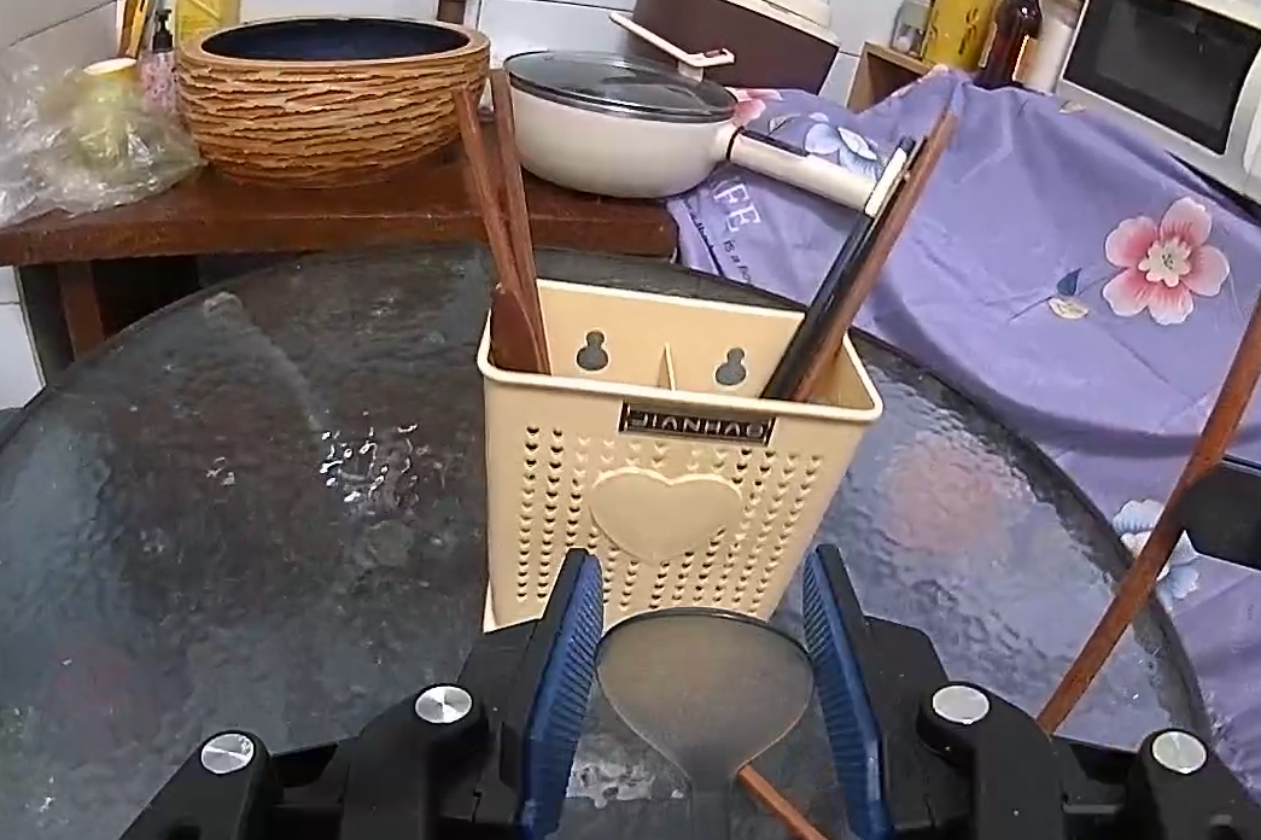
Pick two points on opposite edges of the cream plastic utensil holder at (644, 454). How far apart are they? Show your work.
Physical size ≈ 13.1 cm
Opposite edges: (486, 453), (854, 449)
Size in pixels = √((854 - 486)² + (453 - 449)²) = 368 px
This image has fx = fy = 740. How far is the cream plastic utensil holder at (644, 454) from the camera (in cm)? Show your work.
Distance from the camera = focal length · physical size / size in pixels = 740 · 13.1 / 368 = 26.3 cm
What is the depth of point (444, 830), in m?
0.062
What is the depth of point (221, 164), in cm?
65.6
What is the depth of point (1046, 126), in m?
0.916
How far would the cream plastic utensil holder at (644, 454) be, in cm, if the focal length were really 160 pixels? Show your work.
Distance from the camera = focal length · physical size / size in pixels = 160 · 13.1 / 368 = 5.7 cm
